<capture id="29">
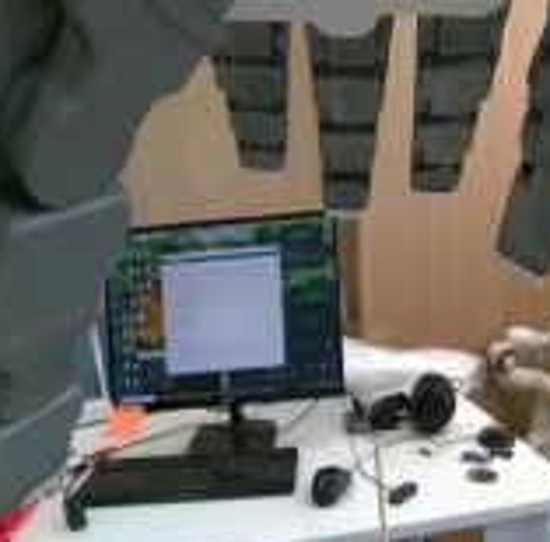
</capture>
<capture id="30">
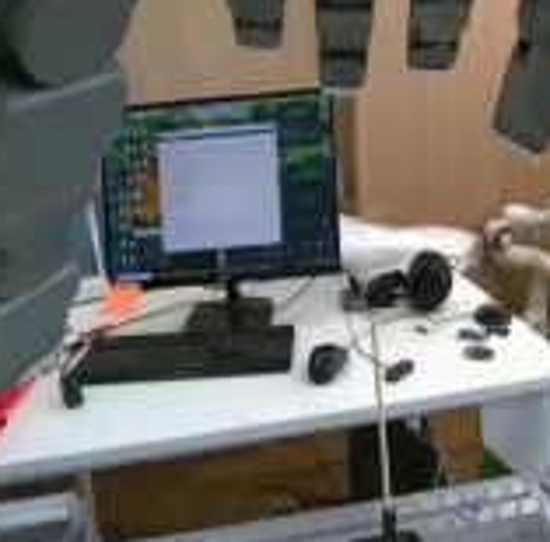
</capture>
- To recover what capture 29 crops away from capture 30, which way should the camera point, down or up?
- down
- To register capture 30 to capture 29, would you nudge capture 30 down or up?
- down
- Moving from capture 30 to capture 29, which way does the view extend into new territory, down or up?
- up
